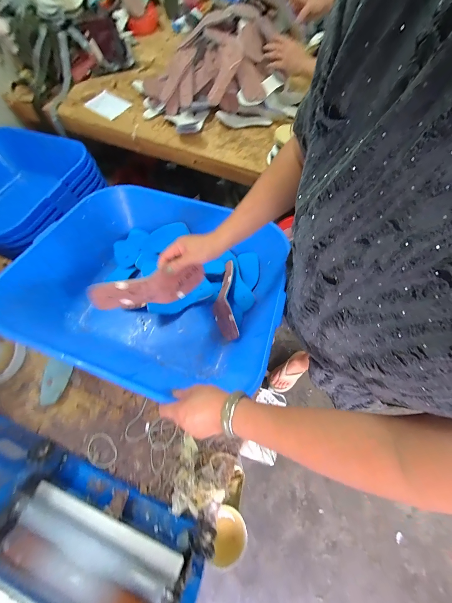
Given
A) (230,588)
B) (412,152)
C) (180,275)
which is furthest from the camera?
(230,588)

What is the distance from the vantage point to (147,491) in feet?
1.682

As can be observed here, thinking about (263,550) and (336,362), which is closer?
(336,362)

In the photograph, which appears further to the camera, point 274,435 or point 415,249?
point 274,435

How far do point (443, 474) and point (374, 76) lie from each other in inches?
12.94

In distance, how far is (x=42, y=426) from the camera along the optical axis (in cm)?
59.3

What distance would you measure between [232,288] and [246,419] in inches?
14.74

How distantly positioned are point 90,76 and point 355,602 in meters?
2.509

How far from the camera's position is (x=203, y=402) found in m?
0.384

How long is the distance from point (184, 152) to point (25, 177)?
766mm

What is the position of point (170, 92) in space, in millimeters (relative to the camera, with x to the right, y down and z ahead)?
(-223, -832, 942)

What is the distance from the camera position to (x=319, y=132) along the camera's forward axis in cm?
21.0

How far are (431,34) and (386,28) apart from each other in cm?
2.7

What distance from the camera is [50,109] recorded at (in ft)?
3.419

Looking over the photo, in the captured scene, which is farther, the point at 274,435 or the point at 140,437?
the point at 140,437

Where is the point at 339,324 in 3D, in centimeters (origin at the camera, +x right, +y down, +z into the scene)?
(12.4, 2.5, 25.8)

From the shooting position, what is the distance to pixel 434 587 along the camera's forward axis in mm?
960

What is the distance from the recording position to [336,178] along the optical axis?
194mm

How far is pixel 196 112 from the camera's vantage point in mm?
958

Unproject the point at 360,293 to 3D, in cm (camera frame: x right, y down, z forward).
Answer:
(12.6, -0.7, 22.2)

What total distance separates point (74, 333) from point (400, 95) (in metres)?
0.715

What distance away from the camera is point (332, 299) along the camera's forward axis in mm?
252

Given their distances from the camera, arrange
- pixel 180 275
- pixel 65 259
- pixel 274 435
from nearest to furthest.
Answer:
1. pixel 274 435
2. pixel 180 275
3. pixel 65 259
